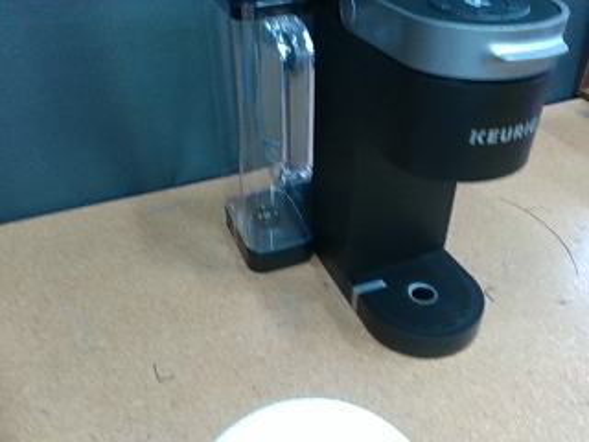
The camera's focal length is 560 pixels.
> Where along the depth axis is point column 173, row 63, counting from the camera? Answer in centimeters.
Roughly 68.9 centimeters
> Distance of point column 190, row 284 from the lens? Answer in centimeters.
Roughly 60.2 centimeters
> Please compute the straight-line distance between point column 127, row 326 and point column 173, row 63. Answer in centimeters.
Roughly 32.5 centimeters
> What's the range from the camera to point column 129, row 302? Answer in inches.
Roughly 22.8 inches
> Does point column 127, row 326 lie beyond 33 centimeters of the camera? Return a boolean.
True
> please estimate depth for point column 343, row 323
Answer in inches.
Roughly 22.0 inches
